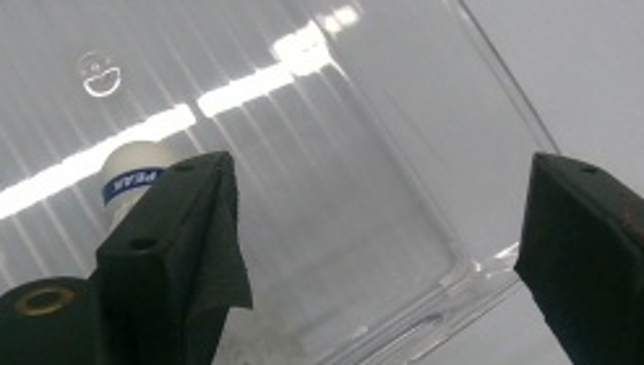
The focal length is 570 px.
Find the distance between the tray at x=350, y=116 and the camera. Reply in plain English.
The tray at x=350, y=116 sits about 21.0 cm away.
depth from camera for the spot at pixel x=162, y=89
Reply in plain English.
Roughly 20.5 cm from the viewpoint.
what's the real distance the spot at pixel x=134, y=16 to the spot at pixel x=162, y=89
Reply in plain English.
Roughly 2.9 cm.
